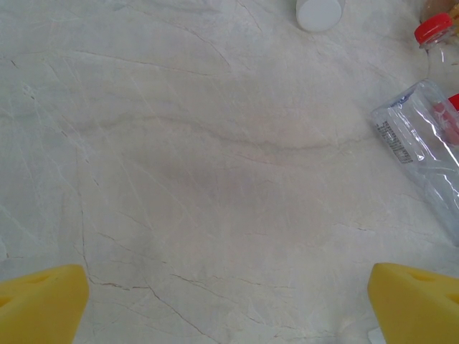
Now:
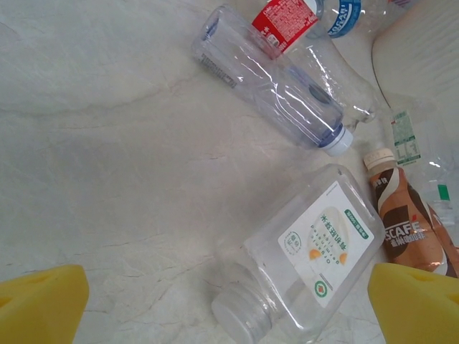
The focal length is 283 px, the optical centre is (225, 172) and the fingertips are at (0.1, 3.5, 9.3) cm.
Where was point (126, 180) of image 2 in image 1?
[276, 221]
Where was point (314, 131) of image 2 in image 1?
out of view
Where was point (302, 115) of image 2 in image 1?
out of view
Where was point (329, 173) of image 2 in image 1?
out of view
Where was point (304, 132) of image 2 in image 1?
out of view
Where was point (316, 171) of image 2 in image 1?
out of view
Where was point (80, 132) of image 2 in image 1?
[250, 163]
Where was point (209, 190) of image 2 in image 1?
[348, 261]
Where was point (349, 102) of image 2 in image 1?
out of view
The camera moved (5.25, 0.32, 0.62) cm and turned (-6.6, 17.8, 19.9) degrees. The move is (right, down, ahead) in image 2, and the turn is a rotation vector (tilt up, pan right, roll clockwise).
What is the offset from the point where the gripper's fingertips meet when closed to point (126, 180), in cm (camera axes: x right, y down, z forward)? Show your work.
Same point in image 1: (276, 221)
Lens distortion: small
Corrected for the turn = (276, 221) rotated by (6.6, -17.8, -19.9) degrees = (197, 183)
Shift in x = 197 - 126 = 71 px
Pixels from centre = 197 - 225 = -28 px
Depth = (focal length · move right - pixels from centre · move ahead) / shift = (283 · 5.25 - (-28) · 0.62) / 71 = (1485.75 - (-17.36)) / 71 = 1503.11 / 71 = 21.2 cm
Right of the camera = (x - centre x) · depth / focal length = (126 - 225) · 21.2 / 283 = -7.4 cm
Down from the camera = (y - centre y) · depth / focal length = (180 - 172) · 21.2 / 283 = 0.6 cm
From the fingertips = (right, down, depth) - fingertips = (-7.4, 0.6, 21.2) - (0.1, 3.5, 9.3) = (-7.5, -2.9, 11.9) cm
Between the fingers? no
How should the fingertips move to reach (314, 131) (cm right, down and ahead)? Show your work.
Same point in image 1: out of view, so can't triangulate
Depth by eye ≈ 27.3 cm
Right of the camera = (x - centre x) · depth / focal length = (314 - 225) · 27.3 / 283 = 8.6 cm
Down from the camera = (y - centre y) · depth / focal length = (131 - 172) · 27.3 / 283 = -4.0 cm
From the fingertips = (right, down, depth) - fingertips = (8.6, -4.0, 27.3) - (0.1, 3.5, 9.3) = (8.5, -7.5, 18.0) cm
Between the fingers? no
